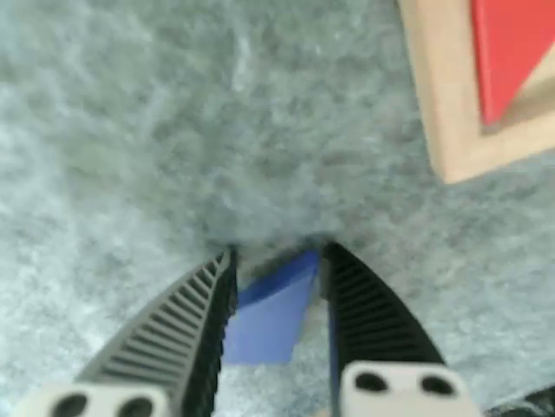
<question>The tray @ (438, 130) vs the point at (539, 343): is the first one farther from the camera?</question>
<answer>no</answer>
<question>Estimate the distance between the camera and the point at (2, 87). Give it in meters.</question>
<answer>Close to 0.085 m.</answer>
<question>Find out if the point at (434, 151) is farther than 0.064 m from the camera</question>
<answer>yes</answer>
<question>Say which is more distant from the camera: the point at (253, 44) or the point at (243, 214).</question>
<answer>The point at (243, 214) is farther.</answer>
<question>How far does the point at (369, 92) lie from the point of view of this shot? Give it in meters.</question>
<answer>The point at (369, 92) sits about 0.091 m away.</answer>
